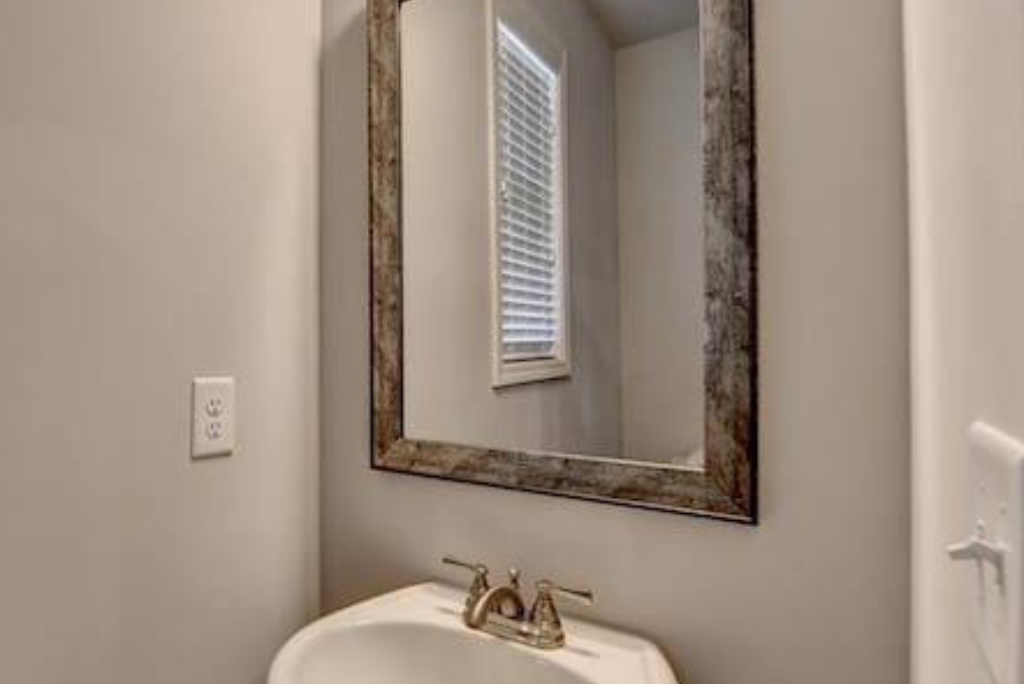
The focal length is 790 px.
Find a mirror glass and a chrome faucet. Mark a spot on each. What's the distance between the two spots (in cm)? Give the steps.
Mirror glass: at (561, 198), depth: about 102.1 cm
Chrome faucet: at (513, 608), depth: about 95.7 cm
Gap in the image plane: about 51.7 cm
Depth gap = 102.1 - 95.7 = 6.4 cm
Straight-line distance = sqrt(gap in the image plane^2 + depth gap^2) = sqrt(51.7^2 + 6.4^2) = 52.1 cm
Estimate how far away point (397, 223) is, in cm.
112.4
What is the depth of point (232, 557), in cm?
108.1
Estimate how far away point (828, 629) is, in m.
0.803
